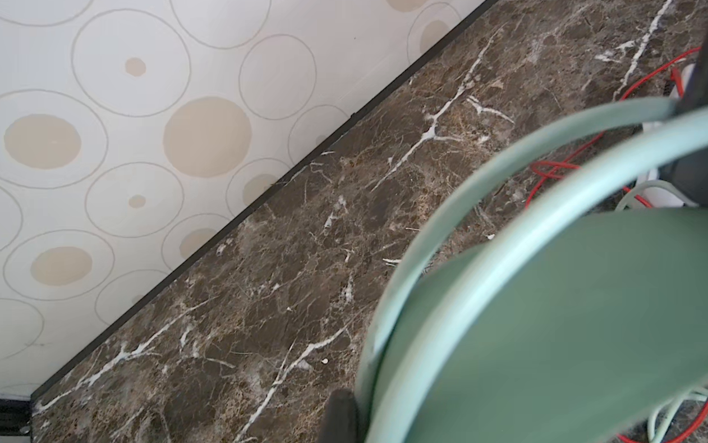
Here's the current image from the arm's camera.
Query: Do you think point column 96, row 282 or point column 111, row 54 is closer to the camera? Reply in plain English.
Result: The nearer to the camera, of point column 96, row 282 and point column 111, row 54, is point column 111, row 54.
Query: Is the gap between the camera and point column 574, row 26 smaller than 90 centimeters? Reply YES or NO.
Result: YES
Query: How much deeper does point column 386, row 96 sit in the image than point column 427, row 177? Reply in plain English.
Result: Along the optical axis, point column 386, row 96 is offset behind point column 427, row 177 by 10 centimeters.
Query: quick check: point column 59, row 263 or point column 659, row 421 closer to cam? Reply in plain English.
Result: Comparing how far point column 59, row 263 and point column 659, row 421 are from the camera, the nearer is point column 659, row 421.
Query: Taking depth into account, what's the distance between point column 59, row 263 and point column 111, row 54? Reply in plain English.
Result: The actual distance between point column 59, row 263 and point column 111, row 54 is close to 25 centimeters.
